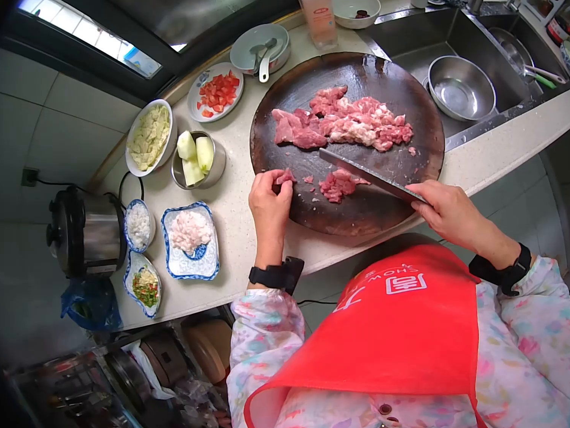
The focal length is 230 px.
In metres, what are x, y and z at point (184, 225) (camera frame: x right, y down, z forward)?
(-0.248, 0.028, 0.534)

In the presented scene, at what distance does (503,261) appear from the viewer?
0.621 ft

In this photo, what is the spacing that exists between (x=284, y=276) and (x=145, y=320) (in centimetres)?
64.0

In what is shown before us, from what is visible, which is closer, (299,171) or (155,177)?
(299,171)

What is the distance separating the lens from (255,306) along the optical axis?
12.81 inches

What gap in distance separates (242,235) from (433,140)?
1.442ft

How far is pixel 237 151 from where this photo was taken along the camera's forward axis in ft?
1.722

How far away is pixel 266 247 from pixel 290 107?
0.285 meters

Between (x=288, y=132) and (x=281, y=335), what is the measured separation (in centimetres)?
35.2

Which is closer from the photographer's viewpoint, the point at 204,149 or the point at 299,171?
the point at 299,171

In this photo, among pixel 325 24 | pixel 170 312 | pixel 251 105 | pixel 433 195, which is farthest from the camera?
pixel 170 312

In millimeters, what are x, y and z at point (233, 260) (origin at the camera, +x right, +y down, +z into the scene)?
(-121, 107, 519)

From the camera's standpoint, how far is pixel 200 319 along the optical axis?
3.843 ft

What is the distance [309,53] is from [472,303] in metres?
0.622

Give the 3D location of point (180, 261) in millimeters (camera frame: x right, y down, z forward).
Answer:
(-277, 123, 556)

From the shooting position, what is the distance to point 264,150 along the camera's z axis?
17.88 inches

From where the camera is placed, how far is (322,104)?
40.3cm

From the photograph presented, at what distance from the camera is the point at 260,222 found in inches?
14.59

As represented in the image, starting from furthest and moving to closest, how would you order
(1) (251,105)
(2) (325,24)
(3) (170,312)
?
(3) (170,312)
(1) (251,105)
(2) (325,24)

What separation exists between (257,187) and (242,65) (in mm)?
354

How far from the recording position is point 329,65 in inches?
16.46

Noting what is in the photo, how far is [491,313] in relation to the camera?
16.3 centimetres

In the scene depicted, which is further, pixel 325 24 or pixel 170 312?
pixel 170 312
